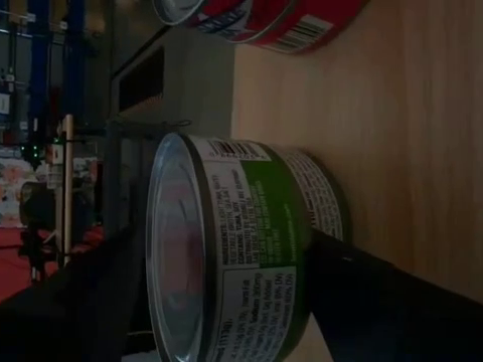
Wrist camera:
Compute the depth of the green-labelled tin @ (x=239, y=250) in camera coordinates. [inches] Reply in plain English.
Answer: Estimated at 4 inches.
